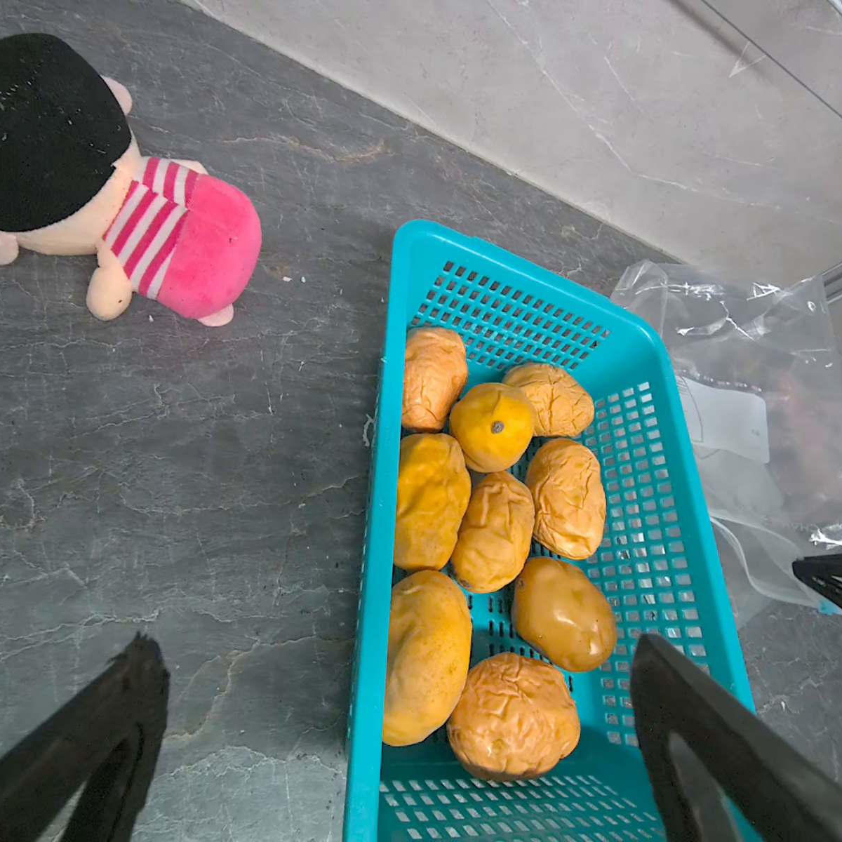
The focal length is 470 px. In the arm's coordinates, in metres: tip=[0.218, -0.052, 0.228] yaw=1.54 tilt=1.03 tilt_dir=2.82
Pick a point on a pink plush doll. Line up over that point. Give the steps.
Pink plush doll: at (93, 182)
Spot straight below the gripper: (236, 674)
Offset right in the picture ≈ -0.131 m
Offset up in the picture ≈ 0.244 m
Picture right, in the arm's axes = (cos(yaw), sin(yaw)) = (cos(1.54), sin(1.54)) = (0.031, 1.000)
Picture up, in the arm's axes = (-sin(yaw), cos(yaw)) = (-1.000, 0.031)
Move = offset right × picture right + offset up × picture up = -0.131 × (0.031, 1.000) + 0.244 × (-1.000, 0.031) = (-0.248, -0.123) m
Target = tip + move = (0.218, -0.052) + (-0.248, -0.123) = (-0.030, -0.175) m
Length of the move = √((-0.248)² + (-0.123)²) = 0.277 m
Already lined up (within 0.02 m)? 0.277 ≥ 0.02, so no
